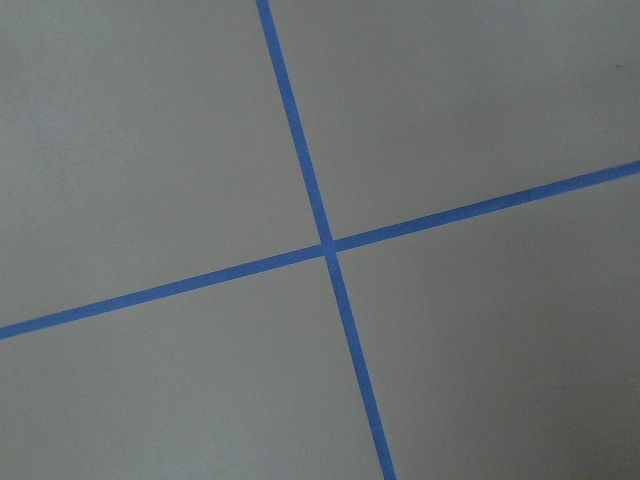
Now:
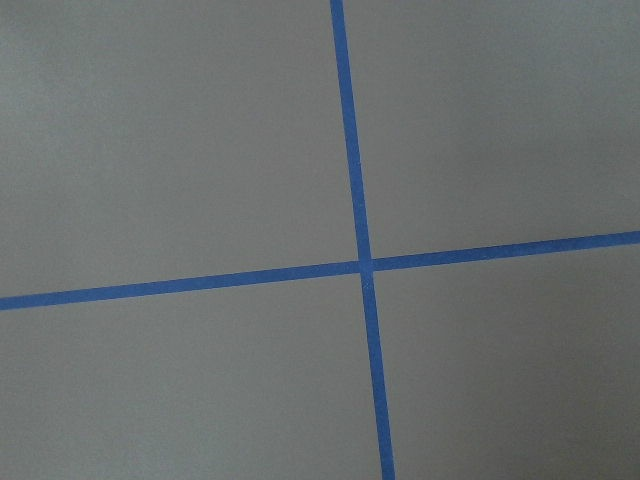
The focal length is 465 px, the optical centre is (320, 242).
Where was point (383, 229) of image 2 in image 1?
[340, 210]
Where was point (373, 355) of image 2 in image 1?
[348, 331]
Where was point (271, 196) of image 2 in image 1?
[229, 196]
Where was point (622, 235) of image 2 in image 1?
[573, 180]
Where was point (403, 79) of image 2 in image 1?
[337, 63]
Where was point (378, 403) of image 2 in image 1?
[360, 376]
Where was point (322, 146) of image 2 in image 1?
[269, 140]
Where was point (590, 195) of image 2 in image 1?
[536, 146]
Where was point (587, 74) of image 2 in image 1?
[516, 27]
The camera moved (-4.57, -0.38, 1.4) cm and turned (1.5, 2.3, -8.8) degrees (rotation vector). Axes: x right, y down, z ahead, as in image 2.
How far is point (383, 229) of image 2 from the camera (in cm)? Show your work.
In image 1: (340, 210)
Lens distortion: small
Without the rotation = (340, 210) rotated by (-1.5, -2.3, 8.8) degrees = (325, 224)
Shift in x = 325 − 383 = -58 px
Pixels from centre = 325 − 320 = 5 px
Depth = (focal length × move right − pixels from centre × move ahead) / shift = (465 × (-4.57) − 5 × 1.4) / (-58) = (-2125.05 − 7) / (-58) = -2132.05 / (-58) = 36.8 cm
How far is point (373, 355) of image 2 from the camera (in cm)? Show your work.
In image 1: (348, 331)
Lens distortion: small
Without the rotation = (348, 331) rotated by (-1.5, -2.3, 8.8) degrees = (315, 345)
Shift in x = 315 − 373 = -58 px
Pixels from centre = 315 − 320 = -5 px
Depth = (focal length × move right − pixels from centre × move ahead) / shift = (465 × (-4.57) − (-5) × 1.4) / (-58) = (-2125.05 − (-7)) / (-58) = -2118.05 / (-58) = 36.5 cm
